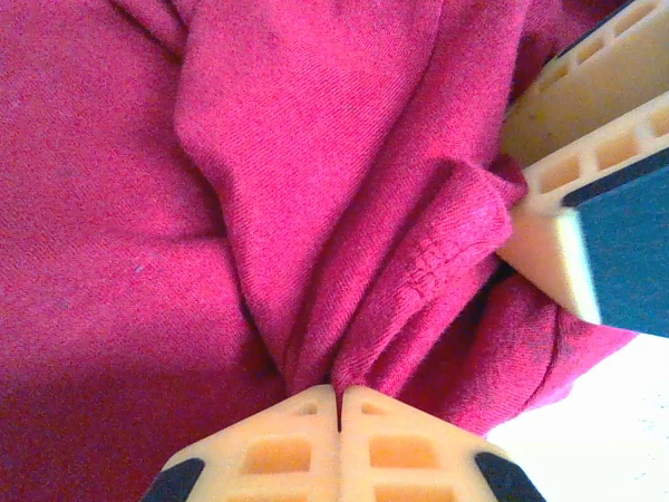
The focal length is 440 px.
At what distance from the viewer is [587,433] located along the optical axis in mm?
173

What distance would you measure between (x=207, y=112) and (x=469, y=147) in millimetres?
61

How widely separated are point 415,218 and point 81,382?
8.5 cm

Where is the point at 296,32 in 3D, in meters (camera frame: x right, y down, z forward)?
(-0.010, -0.055, 0.108)

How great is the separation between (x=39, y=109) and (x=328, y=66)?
7.4cm

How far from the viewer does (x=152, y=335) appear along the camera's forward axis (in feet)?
0.334

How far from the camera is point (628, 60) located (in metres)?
0.110

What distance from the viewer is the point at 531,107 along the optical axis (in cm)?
13.0

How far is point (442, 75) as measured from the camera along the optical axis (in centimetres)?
10.8

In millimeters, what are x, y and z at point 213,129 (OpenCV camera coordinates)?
(-27, -27, 98)

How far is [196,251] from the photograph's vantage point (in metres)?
0.107

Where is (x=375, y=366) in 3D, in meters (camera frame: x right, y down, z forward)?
(0.009, 0.026, 0.097)

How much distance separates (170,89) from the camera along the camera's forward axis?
0.123m

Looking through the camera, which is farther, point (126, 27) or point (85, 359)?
point (126, 27)

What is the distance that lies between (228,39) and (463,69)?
0.059 m

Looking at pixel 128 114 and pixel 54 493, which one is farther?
pixel 128 114

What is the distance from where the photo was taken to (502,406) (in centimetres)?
10.6

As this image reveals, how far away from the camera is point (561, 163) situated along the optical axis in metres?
0.097

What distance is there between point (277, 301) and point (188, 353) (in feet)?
0.083

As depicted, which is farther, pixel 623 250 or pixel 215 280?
pixel 215 280

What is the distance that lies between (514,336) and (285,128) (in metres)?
0.076
